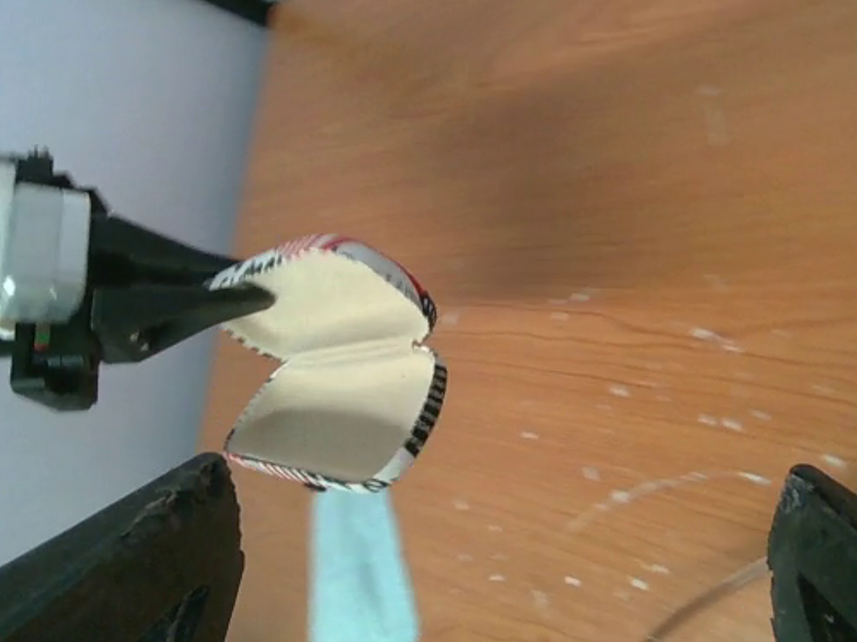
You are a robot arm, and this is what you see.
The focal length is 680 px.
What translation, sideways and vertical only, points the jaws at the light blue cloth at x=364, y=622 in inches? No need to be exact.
That's 4 inches left and 14 inches down.
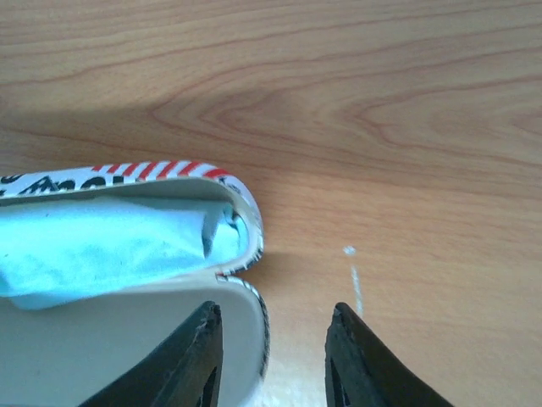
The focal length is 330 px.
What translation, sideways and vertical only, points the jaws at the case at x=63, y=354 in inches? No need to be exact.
That's 4 inches left and 2 inches down.
